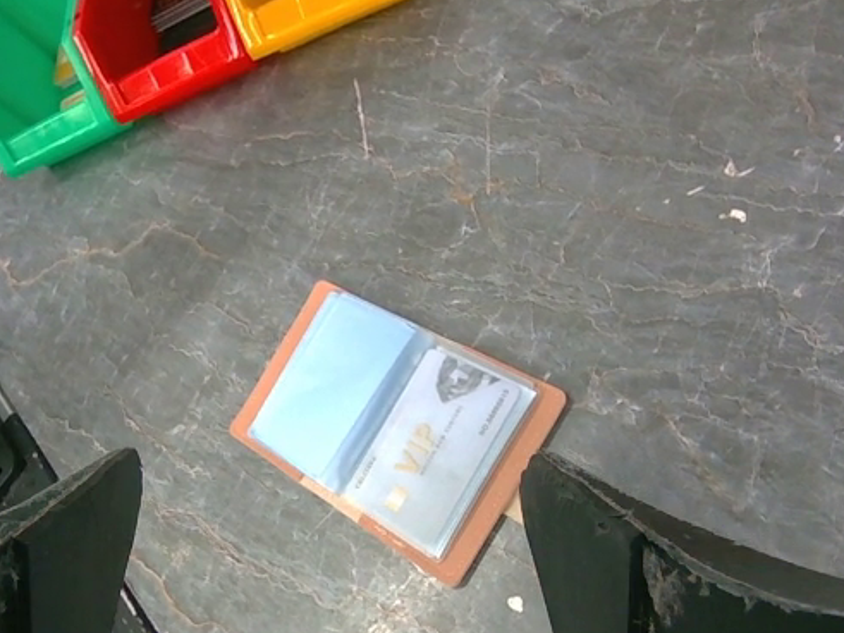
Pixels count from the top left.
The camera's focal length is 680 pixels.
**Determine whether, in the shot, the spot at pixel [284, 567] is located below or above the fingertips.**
Below

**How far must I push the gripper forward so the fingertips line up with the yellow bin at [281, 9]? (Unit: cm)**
38.6 cm

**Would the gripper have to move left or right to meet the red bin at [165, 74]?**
Left

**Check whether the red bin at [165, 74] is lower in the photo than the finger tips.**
No

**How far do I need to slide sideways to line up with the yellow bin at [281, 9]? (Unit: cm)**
Left: 3.0 cm

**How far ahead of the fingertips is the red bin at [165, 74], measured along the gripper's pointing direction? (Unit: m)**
0.396 m

